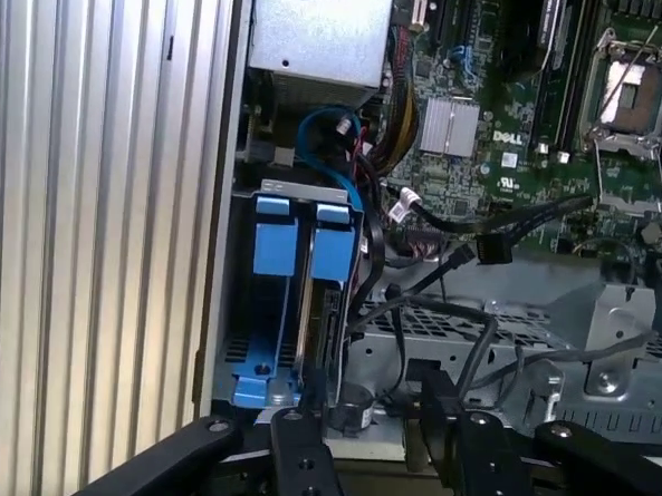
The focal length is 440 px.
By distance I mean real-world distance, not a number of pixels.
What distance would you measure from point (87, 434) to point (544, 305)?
43.2cm

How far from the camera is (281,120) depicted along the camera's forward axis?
0.293m

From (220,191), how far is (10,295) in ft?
0.905

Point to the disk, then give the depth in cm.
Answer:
(278, 253), 22.5 cm

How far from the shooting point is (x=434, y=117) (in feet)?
1.143

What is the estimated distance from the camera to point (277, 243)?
0.224 meters

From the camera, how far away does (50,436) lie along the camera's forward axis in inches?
15.29

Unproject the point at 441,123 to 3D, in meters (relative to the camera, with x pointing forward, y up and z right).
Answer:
(0.349, 0.100, 0.088)

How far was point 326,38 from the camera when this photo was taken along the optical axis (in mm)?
202

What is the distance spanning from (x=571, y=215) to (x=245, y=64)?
31.7 centimetres

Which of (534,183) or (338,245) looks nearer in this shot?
(338,245)

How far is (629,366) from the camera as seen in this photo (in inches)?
12.68

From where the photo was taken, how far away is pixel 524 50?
0.978 feet

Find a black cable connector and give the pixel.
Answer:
(487, 249)

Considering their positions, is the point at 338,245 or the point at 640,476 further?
the point at 338,245

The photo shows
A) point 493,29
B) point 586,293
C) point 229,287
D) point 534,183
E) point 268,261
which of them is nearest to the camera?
point 268,261

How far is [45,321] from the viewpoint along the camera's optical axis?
375mm

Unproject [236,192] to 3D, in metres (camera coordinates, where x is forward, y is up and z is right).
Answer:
(0.222, 0.028, -0.048)

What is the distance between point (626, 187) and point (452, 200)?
0.161 meters
